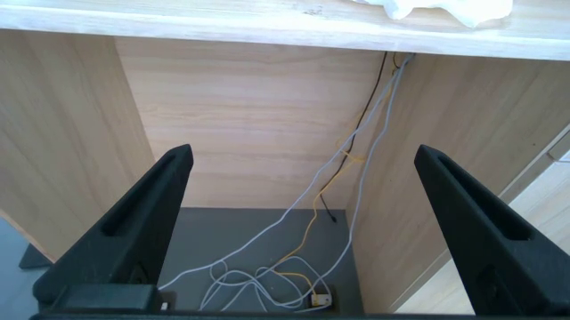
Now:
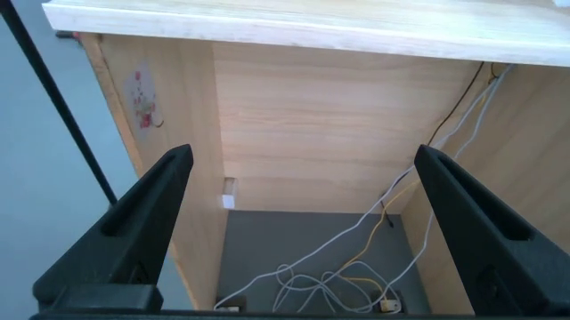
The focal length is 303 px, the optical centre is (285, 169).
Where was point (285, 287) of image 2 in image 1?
[216, 283]
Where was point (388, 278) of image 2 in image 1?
[321, 273]
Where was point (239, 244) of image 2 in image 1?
[177, 239]
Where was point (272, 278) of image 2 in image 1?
[204, 274]
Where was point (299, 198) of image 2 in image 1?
[239, 194]
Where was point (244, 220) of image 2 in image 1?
[186, 215]
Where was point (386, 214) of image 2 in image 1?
[328, 209]
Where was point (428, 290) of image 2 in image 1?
[362, 285]
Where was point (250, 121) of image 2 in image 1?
[170, 116]
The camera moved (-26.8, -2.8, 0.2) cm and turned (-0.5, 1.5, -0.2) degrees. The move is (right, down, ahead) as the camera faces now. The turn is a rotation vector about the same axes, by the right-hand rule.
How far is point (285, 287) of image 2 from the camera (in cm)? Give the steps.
Match in image 1: (216, 283)
Lens distortion: small
Corrected for the turn = (216, 283) rotated by (0.5, -1.5, 0.2) degrees = (207, 280)
Parallax in x = 207 - 285 = -78 px
Pixels from centre = 207 - 285 = -78 px
Depth = (focal length × move right - pixels from centre × move ahead) / parallax = (303 × (-26.8) - (-78) × 0.2) / (-78) = (-8120.4 - (-15.6)) / (-78) = -8104.8 / (-78) = 103.9 cm
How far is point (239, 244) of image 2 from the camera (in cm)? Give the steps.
Match in image 1: (177, 239)
Lens distortion: small
Corrected for the turn = (177, 239) rotated by (0.5, -1.5, 0.2) degrees = (168, 236)
Parallax in x = 168 - 239 = -71 px
Pixels from centre = 168 - 285 = -117 px
Depth = (focal length × move right - pixels from centre × move ahead) / parallax = (303 × (-26.8) - (-117) × 0.2) / (-71) = (-8120.4 - (-23.4)) / (-71) = -8097 / (-71) = 114.0 cm
